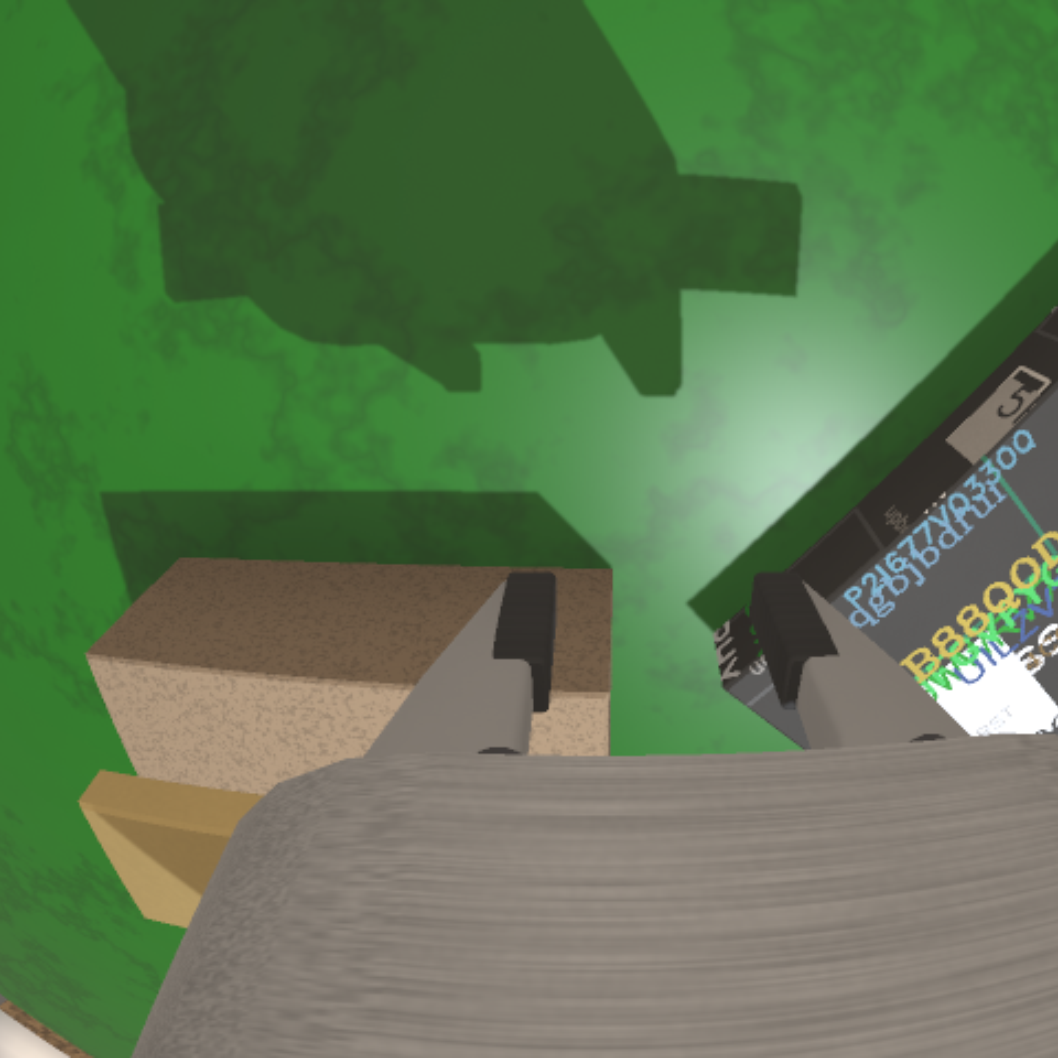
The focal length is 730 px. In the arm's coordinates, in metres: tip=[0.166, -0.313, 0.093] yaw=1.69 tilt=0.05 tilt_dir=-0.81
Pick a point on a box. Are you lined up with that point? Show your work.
Box: pixel (320, 664)
Going straight down, the gripper lands at: (645, 474)
Gap right in the image ≈ -0.065 m
Gap up in the image ≈ -0.023 m
Image right, in the arm's axes = (cos(yaw), sin(yaw)) = (cos(1.69), sin(1.69)) = (-0.119, 0.993)
Image up, in the arm's axes = (-sin(yaw), cos(yaw)) = (-0.993, -0.119)
Move = gap right · image right + gap up · image up = -0.065 · (-0.119, 0.993) + (-0.023) · (-0.993, -0.119) = (0.031, -0.062) m
New position = tip + move = (0.166, -0.313) + (0.031, -0.062) = (0.197, -0.375) m
Length of the move = √(0.031² + (-0.062)²) = 0.069 m
Lined up (within 0.02 m)? 0.069 ≥ 0.02, so no
